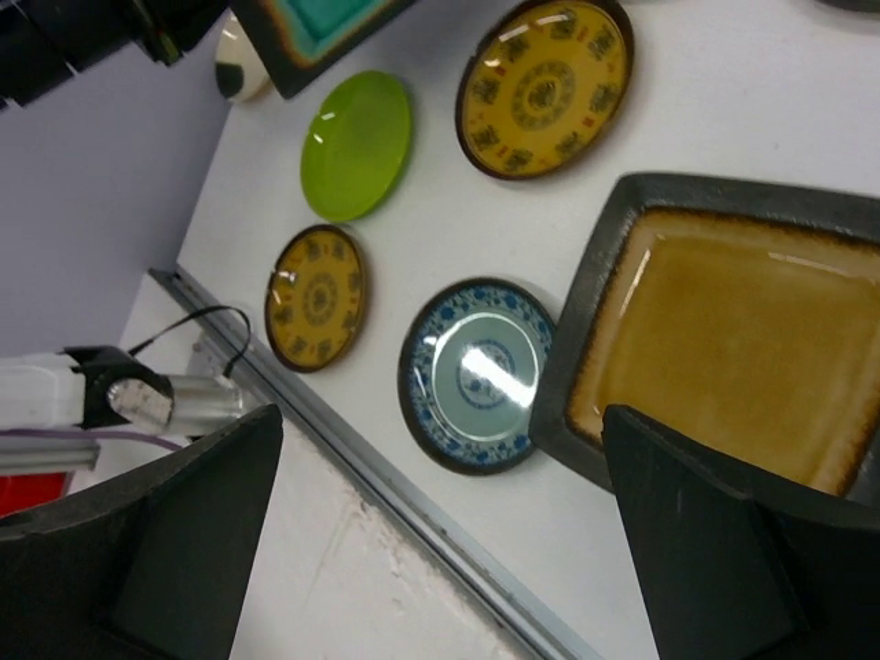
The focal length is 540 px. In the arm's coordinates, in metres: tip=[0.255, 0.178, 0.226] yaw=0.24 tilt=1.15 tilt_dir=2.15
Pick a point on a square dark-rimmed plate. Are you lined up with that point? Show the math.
Square dark-rimmed plate: at (722, 310)
Spot straight below the gripper: (671, 428)
Offset right in the picture ≈ 0.037 m
Offset up in the picture ≈ 0.067 m
Picture right, in the arm's axes = (cos(yaw), sin(yaw)) = (cos(0.24), sin(0.24)) = (0.971, 0.238)
Picture up, in the arm's axes = (-sin(yaw), cos(yaw)) = (-0.238, 0.971)
Move = offset right × picture right + offset up × picture up = 0.037 × (0.971, 0.238) + 0.067 × (-0.238, 0.971) = (0.020, 0.074) m
Goal = tip + move = (0.255, 0.178) + (0.020, 0.074) = (0.275, 0.252) m
Distance to move = √(0.020² + 0.074²) = 0.077 m
Lined up (within 0.02 m)? 0.077 ≥ 0.02, so no
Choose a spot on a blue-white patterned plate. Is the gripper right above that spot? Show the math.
Blue-white patterned plate: at (475, 351)
Spot straight below the gripper: (671, 428)
Offset right in the picture ≈ -0.142 m
Offset up in the picture ≈ 0.063 m
Picture right, in the arm's axes = (cos(yaw), sin(yaw)) = (cos(0.24), sin(0.24)) = (0.971, 0.238)
Picture up, in the arm's axes = (-sin(yaw), cos(yaw)) = (-0.238, 0.971)
Move = offset right × picture right + offset up × picture up = -0.142 × (0.971, 0.238) + 0.063 × (-0.238, 0.971) = (-0.153, 0.027) m
Goal = tip + move = (0.255, 0.178) + (-0.153, 0.027) = (0.102, 0.205) m
Distance to move = √((-0.153)² + 0.027²) = 0.155 m
Lined up (within 0.02 m)? 0.155 ≥ 0.02, so no
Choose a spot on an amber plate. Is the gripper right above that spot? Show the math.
Amber plate: at (545, 81)
Spot straight below the gripper: (671, 428)
Offset right in the picture ≈ -0.066 m
Offset up in the picture ≈ 0.264 m
Picture right, in the arm's axes = (cos(yaw), sin(yaw)) = (cos(0.24), sin(0.24)) = (0.971, 0.238)
Picture up, in the arm's axes = (-sin(yaw), cos(yaw)) = (-0.238, 0.971)
Move = offset right × picture right + offset up × picture up = -0.066 × (0.971, 0.238) + 0.264 × (-0.238, 0.971) = (-0.127, 0.241) m
Goal = tip + move = (0.255, 0.178) + (-0.127, 0.241) = (0.128, 0.419) m
Distance to move = √((-0.127)² + 0.241²) = 0.272 m
Lined up (within 0.02 m)? 0.272 ≥ 0.02, so no
